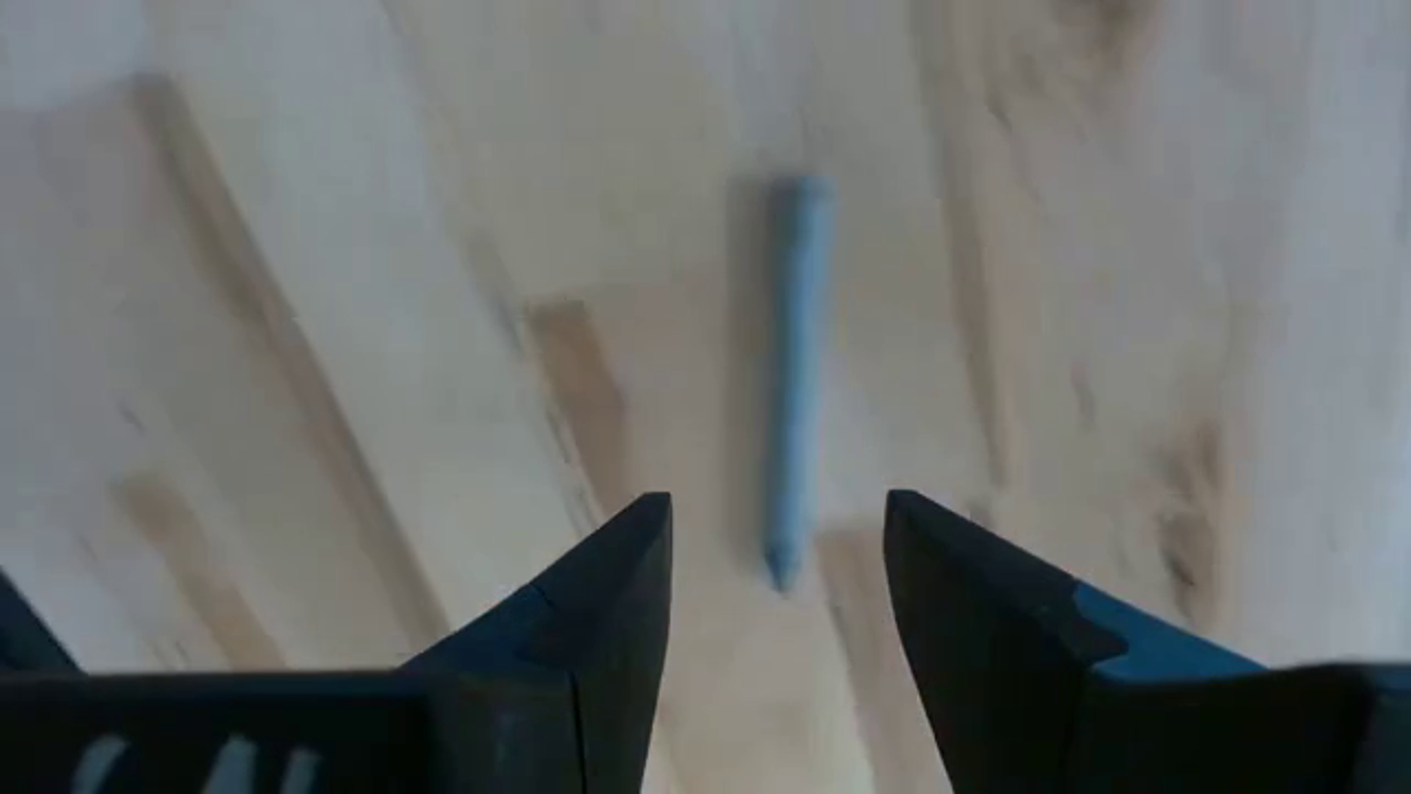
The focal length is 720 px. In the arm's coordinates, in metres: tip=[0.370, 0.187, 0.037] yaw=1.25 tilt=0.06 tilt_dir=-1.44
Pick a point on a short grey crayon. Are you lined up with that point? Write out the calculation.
Short grey crayon: pixel (792, 340)
Going straight down, the gripper lands at: (782, 414)
Gap right in the picture ≈ 0.001 m
Gap up in the picture ≈ 0.016 m
Picture right, in the arm's axes = (cos(yaw), sin(yaw)) = (cos(1.25), sin(1.25)) = (0.315, 0.949)
Picture up, in the arm's axes = (-sin(yaw), cos(yaw)) = (-0.949, 0.315)
Move = gap right * picture right + gap up * picture up = 0.001 * (0.315, 0.949) + 0.016 * (-0.949, 0.315) = (-0.015, 0.006) m
Target = tip + move = (0.370, 0.187) + (-0.015, 0.006) = (0.355, 0.193) m
Length of the move = sqrt((-0.015)^2 + 0.006^2) = 0.016 m
Lined up (within 0.02 m)? 0.016 < 0.02, so yes
